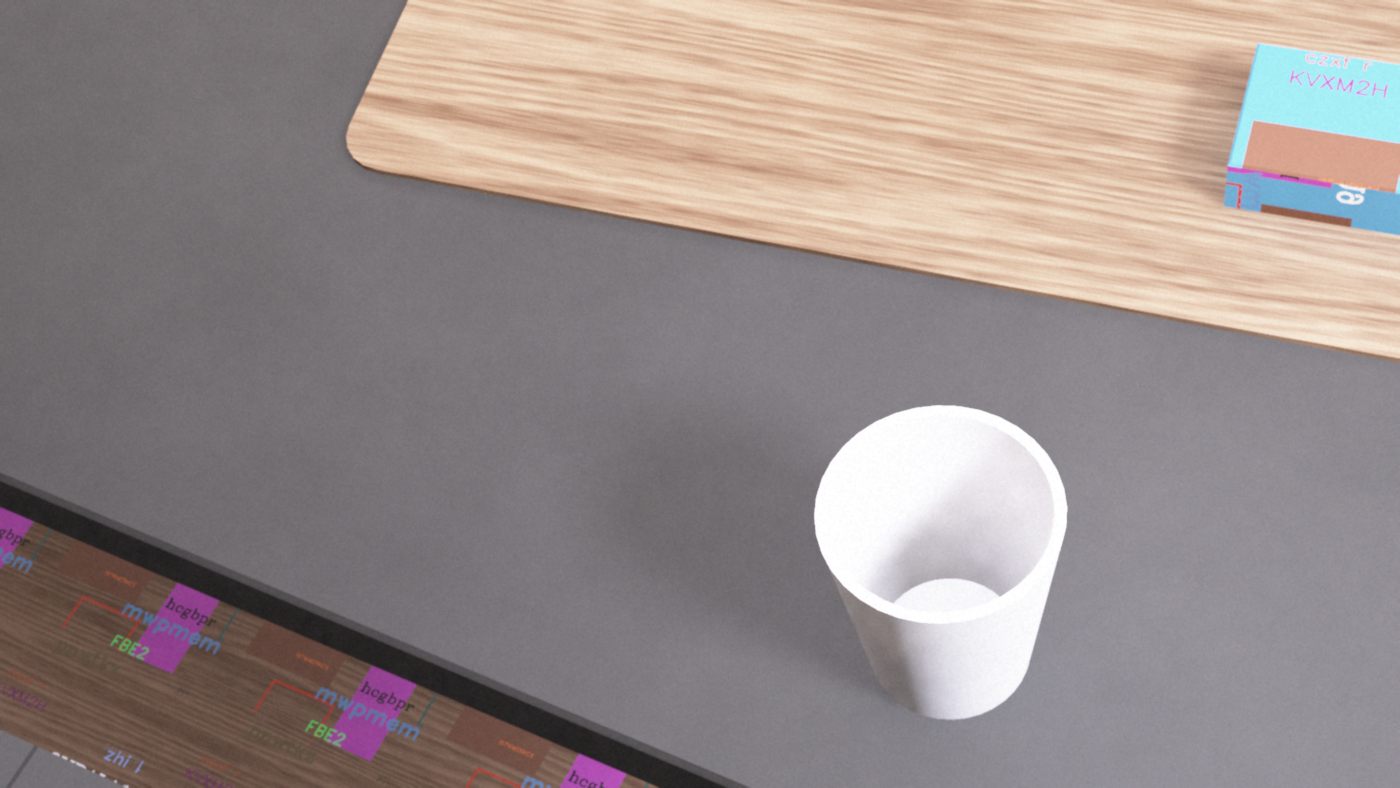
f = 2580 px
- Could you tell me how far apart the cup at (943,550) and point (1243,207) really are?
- 6.5 in.
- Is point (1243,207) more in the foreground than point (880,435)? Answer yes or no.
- No.
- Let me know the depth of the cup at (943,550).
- 29.9 in.
